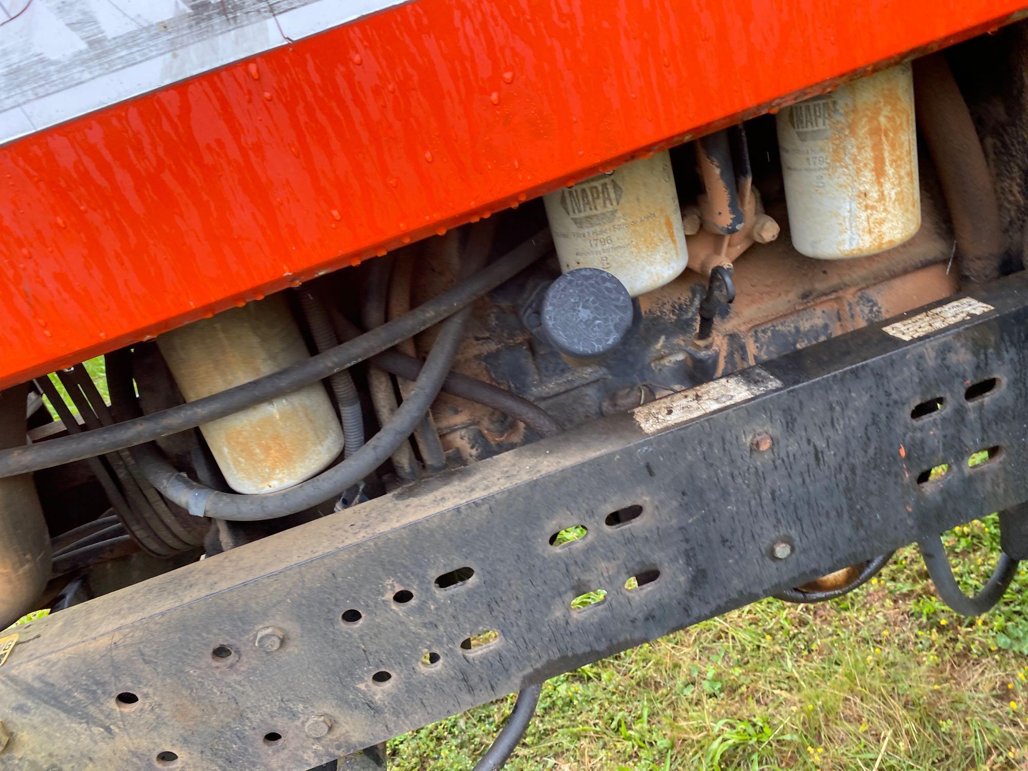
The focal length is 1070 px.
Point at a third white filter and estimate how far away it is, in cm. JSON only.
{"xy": [851, 167], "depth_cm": 76.5}
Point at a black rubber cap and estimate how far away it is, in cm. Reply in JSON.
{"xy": [586, 312], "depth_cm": 73.4}
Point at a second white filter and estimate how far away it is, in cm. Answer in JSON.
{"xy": [622, 224], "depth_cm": 76.5}
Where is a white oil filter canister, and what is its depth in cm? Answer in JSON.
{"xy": [266, 424], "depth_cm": 76.8}
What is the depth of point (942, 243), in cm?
91.3
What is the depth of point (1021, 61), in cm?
80.0
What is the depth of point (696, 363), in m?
0.914
